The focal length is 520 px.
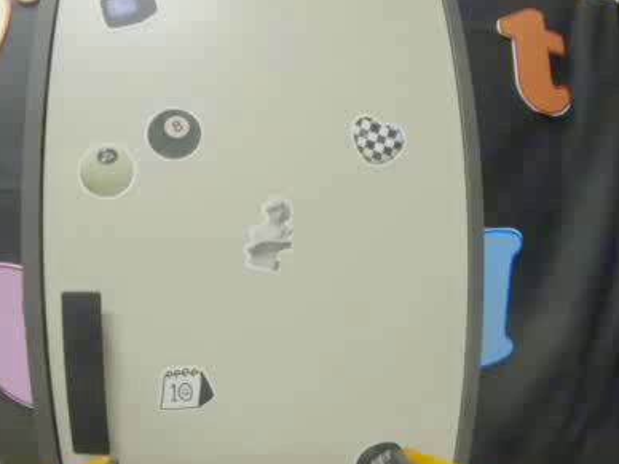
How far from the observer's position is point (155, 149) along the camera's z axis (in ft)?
1.289

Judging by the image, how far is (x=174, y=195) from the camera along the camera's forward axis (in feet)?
1.292

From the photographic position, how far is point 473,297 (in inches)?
17.58

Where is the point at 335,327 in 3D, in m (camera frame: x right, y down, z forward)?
(0.022, 0.089, 0.418)

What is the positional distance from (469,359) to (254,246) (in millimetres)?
225

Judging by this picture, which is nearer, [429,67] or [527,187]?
[429,67]

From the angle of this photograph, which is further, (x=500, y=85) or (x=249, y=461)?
(x=500, y=85)

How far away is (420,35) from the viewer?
456 mm

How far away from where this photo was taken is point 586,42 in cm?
95.1

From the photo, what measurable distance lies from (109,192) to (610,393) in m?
0.968

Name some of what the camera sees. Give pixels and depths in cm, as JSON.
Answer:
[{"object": "black vertical handle", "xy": [82, 373], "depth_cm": 36.5}, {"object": "tall cream cabinet", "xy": [256, 284], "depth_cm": 40.5}]

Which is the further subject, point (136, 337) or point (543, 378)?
point (543, 378)

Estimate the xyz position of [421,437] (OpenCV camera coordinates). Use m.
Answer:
(0.106, 0.211, 0.433)

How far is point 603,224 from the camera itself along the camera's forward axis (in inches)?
35.26

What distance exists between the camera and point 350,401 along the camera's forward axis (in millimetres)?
420

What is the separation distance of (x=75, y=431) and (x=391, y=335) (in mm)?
277

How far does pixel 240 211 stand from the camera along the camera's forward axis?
40.5 cm

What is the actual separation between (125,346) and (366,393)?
0.671 feet
